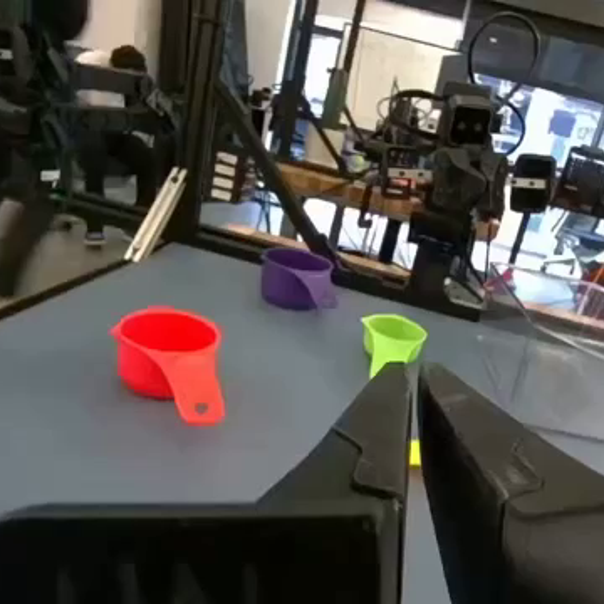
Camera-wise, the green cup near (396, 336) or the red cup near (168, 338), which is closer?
the red cup

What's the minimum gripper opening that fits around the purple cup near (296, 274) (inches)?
3.3 inches

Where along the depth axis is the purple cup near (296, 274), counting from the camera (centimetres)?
64.7 centimetres

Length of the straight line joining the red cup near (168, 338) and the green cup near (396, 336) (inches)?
10.0 inches

